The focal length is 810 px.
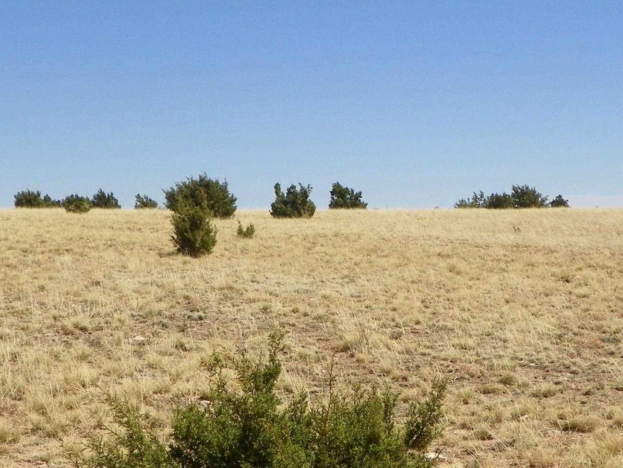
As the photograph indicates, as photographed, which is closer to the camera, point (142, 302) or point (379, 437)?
point (379, 437)

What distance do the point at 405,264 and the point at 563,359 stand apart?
9.55 metres

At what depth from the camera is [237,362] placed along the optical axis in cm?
654

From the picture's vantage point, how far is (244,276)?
20917mm

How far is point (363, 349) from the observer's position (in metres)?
15.1

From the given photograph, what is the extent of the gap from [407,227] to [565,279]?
12.5 metres

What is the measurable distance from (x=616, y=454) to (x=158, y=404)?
6.34 metres

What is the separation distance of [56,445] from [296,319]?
297 inches

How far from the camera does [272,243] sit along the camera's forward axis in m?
27.4

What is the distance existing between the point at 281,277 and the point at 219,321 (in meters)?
4.70

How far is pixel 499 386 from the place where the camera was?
1324 centimetres

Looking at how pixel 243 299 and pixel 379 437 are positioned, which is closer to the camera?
pixel 379 437

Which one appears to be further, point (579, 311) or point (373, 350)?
point (579, 311)

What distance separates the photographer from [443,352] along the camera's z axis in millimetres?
15034

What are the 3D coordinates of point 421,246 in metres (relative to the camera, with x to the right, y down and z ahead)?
(3.90, 0.46, 28.36)

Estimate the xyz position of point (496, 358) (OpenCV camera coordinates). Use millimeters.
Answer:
(3428, 2316, 14739)

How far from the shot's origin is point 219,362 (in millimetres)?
7005

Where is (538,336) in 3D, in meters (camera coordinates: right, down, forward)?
(4.63, 2.10, 16.16)

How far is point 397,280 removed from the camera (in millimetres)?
21443

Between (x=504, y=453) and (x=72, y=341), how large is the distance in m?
8.16

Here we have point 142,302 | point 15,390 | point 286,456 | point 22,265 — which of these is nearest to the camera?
point 286,456

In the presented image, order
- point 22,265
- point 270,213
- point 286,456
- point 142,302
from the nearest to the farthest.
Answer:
point 286,456 → point 142,302 → point 22,265 → point 270,213

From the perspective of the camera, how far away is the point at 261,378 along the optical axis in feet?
21.6
